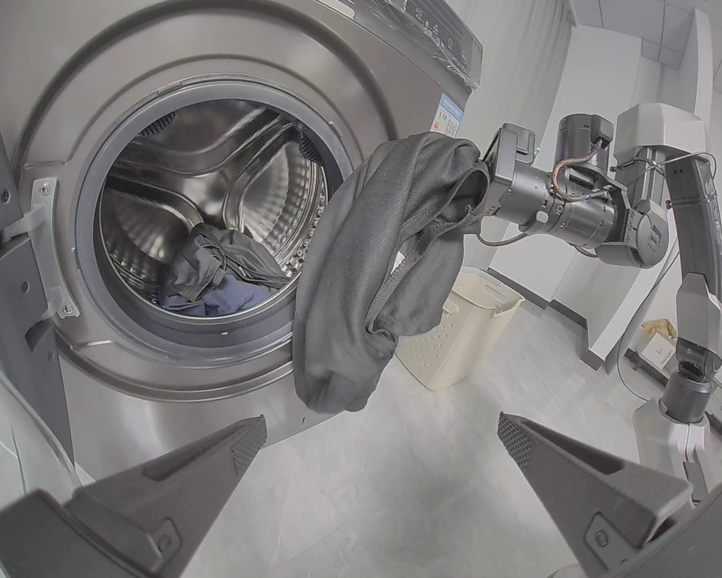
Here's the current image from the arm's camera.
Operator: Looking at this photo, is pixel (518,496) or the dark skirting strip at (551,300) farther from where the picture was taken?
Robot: dark skirting strip at (551,300)
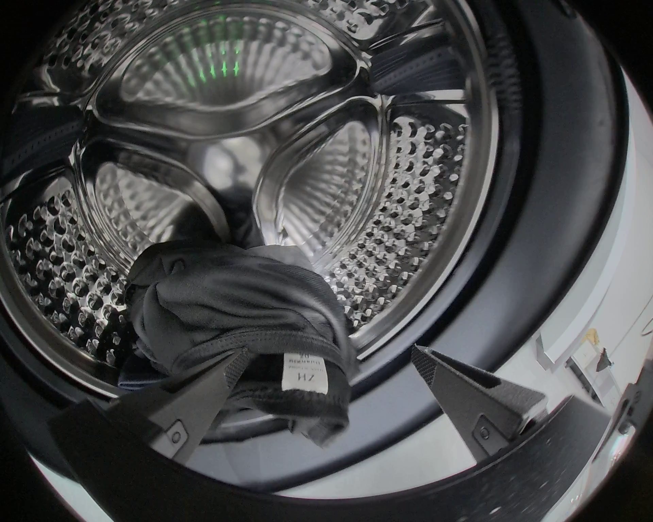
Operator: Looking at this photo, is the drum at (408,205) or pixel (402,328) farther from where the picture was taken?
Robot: drum at (408,205)
